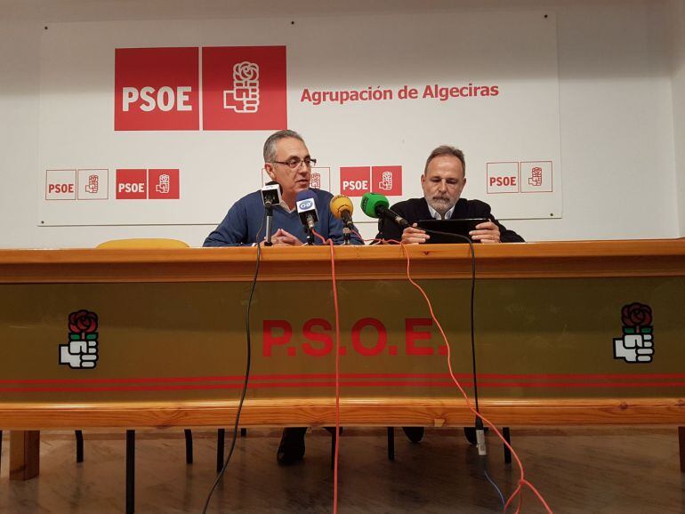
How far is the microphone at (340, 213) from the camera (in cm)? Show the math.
Opposite edges: (343, 194), (343, 227)
True size across the line of sight ≈ 8.5 cm
Size in the image = 227 - 194 = 33 px
Focal length ≈ 440 px
Depth = focal length * true size / size in the image = 440 * 8.5 / 33 = 113.3 cm
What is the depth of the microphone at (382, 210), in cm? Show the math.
Opposite edges: (360, 207), (409, 224)
True size across the line of sight ≈ 13.9 cm
Size in the image = sqrt((409 - 360)^2 + (224 - 207)^2) = 52 px
Depth = focal length * true size / size in the image = 440 * 13.9 / 52 = 117.6 cm
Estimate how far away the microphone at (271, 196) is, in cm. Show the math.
Opposite edges: (271, 181), (271, 208)
True size across the line of sight ≈ 6.9 cm
Size in the image = 208 - 181 = 27 px
Depth = focal length * true size / size in the image = 440 * 6.9 / 27 = 112.4 cm
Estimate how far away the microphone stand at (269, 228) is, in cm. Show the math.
Opposite edges: (269, 204), (268, 246)
True size across the line of sight ≈ 10.6 cm
Size in the image = sqrt((269 - 268)^2 + (246 - 204)^2) = 42 px
Depth = focal length * true size / size in the image = 440 * 10.6 / 42 = 111.0 cm
